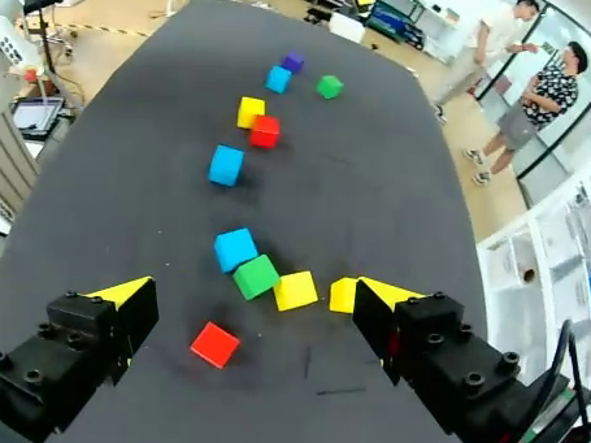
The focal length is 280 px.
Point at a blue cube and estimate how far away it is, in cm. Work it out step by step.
Position in the image: (235, 247)
Endpoints: (217, 256), (253, 242)
Size in pixels = √((253 − 217)² + (256 − 242)²) = 39 px
Actual size ≈ 3.6 cm
Depth = focal length × actual size ÷ size in pixels = 280 × 3.6 ÷ 39 = 25.8 cm
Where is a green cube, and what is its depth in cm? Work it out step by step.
Position in the image: (255, 278)
Endpoints: (239, 286), (273, 267)
Size in pixels = √((273 − 239)² + (286 − 267)²) = 39 px
Actual size ≈ 3.5 cm
Depth = focal length × actual size ÷ size in pixels = 280 × 3.5 ÷ 39 = 25.1 cm
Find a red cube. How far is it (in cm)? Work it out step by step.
Position in the image: (266, 126)
Endpoints: (262, 147), (268, 115)
Size in pixels = √((268 − 262)² + (147 − 115)²) = 33 px
Actual size ≈ 4.2 cm
Depth = focal length × actual size ÷ size in pixels = 280 × 4.2 ÷ 33 = 35.6 cm
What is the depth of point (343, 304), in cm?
24.7
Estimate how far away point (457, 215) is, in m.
0.41
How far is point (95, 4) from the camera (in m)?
1.83
